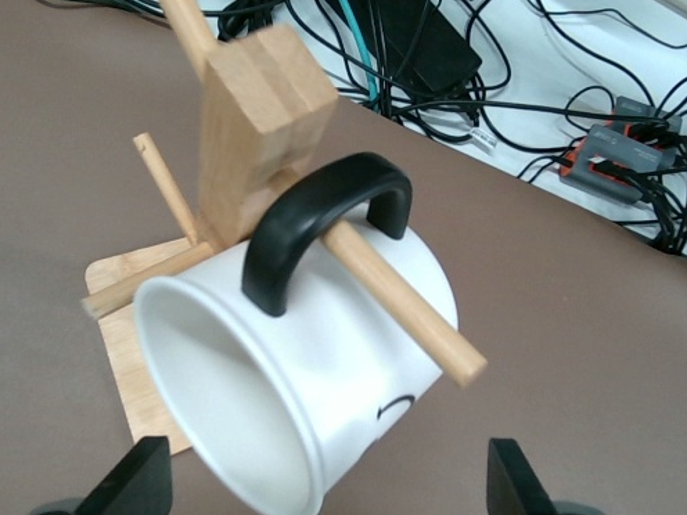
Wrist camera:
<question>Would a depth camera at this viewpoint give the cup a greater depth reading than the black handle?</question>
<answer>Yes</answer>
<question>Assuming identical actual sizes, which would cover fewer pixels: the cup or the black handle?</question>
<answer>The cup</answer>
